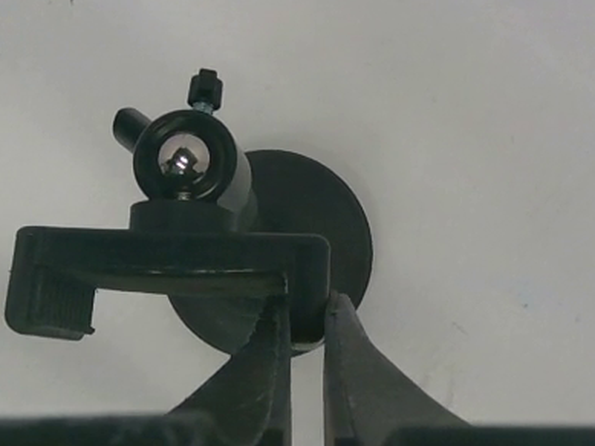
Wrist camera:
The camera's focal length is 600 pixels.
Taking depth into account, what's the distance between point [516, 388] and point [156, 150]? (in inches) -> 9.2
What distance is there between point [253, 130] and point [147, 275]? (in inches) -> 8.5
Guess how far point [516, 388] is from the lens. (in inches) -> 11.8
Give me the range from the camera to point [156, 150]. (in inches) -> 6.0
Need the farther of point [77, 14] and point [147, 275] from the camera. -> point [77, 14]
